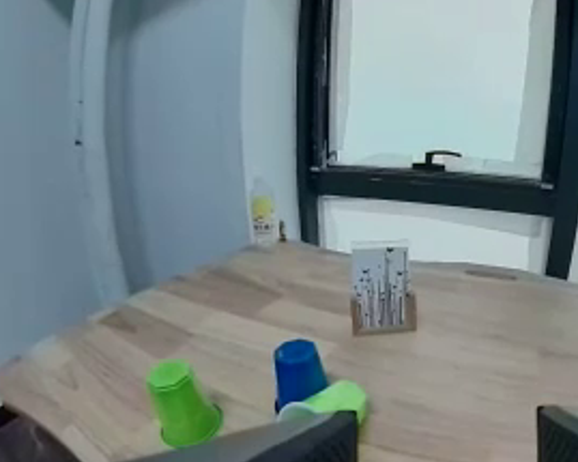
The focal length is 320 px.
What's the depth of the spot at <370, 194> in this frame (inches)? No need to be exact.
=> 44 in
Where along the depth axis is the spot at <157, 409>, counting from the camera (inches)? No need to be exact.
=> 14 in
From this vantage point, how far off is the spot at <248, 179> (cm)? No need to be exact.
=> 107 cm
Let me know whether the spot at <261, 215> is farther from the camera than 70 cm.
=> Yes
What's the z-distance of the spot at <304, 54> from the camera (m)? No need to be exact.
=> 1.13 m
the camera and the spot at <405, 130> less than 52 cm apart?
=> No
